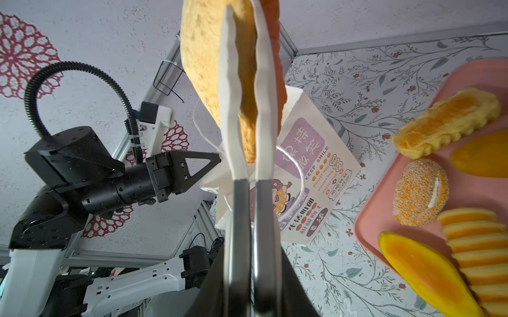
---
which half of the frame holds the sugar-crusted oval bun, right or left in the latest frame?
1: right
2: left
1: right
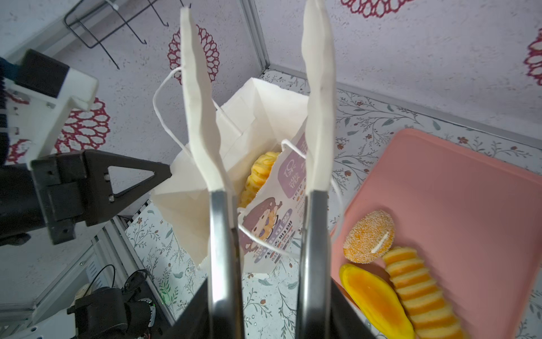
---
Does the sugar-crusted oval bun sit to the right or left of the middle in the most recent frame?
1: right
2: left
1: right
